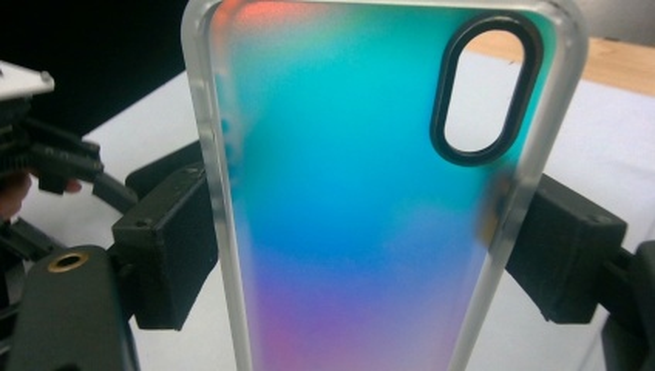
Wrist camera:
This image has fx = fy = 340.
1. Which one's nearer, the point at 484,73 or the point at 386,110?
The point at 386,110 is closer to the camera.
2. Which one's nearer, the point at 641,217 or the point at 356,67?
The point at 356,67 is closer to the camera.
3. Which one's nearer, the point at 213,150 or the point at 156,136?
The point at 213,150 is closer to the camera.
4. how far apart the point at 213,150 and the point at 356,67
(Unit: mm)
Roughly 39 millimetres in a straight line.
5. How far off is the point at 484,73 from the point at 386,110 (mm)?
Around 327 millimetres, point to point.
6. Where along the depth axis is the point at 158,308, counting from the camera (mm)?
Close to 77 millimetres.
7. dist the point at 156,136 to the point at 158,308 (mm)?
About 410 millimetres.
